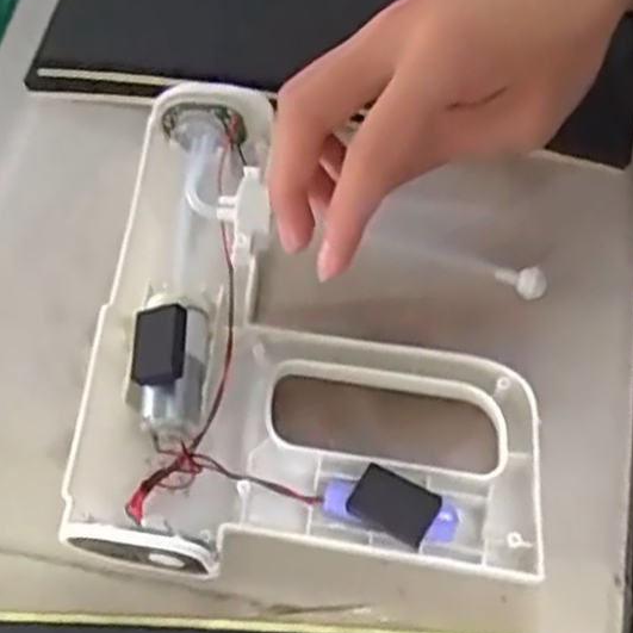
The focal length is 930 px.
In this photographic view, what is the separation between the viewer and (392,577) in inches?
14.35

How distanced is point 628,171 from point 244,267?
0.603 feet

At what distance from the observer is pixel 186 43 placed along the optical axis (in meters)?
0.485

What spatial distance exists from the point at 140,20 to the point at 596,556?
335mm

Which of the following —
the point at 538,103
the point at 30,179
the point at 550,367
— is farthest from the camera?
the point at 30,179

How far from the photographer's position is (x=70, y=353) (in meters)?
0.418

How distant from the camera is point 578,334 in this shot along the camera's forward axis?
1.325 ft

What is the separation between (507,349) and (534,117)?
11.2 centimetres

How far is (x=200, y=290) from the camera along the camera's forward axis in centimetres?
39.5

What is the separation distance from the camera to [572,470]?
14.98 inches

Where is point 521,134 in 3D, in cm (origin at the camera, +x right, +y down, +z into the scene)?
(7.3, -6.5, 33.6)

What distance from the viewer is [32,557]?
0.375m

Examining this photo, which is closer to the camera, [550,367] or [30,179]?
[550,367]

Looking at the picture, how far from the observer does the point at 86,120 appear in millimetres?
484

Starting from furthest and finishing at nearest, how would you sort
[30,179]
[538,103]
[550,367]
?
[30,179]
[550,367]
[538,103]

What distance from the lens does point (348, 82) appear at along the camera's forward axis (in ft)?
1.064

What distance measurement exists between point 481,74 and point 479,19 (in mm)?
18

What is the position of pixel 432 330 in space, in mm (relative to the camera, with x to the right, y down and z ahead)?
(51, 7, 416)

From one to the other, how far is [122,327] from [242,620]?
13.2cm

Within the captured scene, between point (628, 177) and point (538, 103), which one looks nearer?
point (538, 103)

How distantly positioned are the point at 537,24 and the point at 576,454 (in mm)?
171

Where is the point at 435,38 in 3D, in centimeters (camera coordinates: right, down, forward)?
(4.0, -9.3, 31.3)

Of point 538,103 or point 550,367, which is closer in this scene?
point 538,103
